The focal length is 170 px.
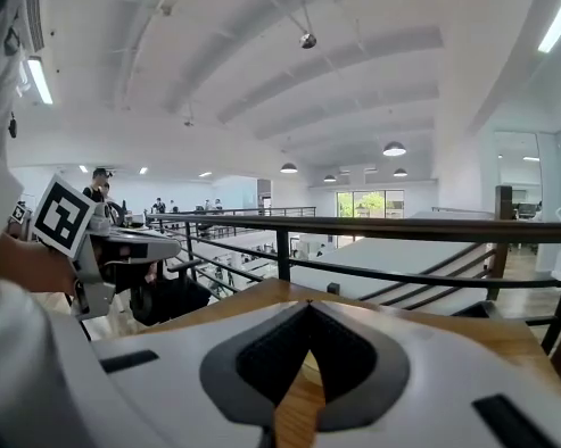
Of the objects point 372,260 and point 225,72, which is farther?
point 225,72

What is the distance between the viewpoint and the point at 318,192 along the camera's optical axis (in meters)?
6.767

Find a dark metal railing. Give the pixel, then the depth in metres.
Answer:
[421,232], 0.494 metres

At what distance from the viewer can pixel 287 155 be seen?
20.743ft

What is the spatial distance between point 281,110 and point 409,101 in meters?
3.373

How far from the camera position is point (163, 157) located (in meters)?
4.839

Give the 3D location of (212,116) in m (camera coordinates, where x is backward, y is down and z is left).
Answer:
(-4.697, -3.231, 2.176)

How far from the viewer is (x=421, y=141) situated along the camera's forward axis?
4198 millimetres

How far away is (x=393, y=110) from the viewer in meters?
3.411

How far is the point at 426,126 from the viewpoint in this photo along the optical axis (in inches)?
142.04

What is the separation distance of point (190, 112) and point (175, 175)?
7.898 ft

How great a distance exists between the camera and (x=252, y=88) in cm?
348.7

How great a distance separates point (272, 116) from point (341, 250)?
14.545ft

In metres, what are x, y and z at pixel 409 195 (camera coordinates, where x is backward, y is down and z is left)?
(-4.953, -1.023, -4.467)

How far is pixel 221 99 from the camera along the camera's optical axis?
388.9cm

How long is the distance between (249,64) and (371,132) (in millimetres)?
4116

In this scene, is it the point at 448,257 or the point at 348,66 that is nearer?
the point at 448,257

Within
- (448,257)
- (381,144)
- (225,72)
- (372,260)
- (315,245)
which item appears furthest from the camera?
(315,245)
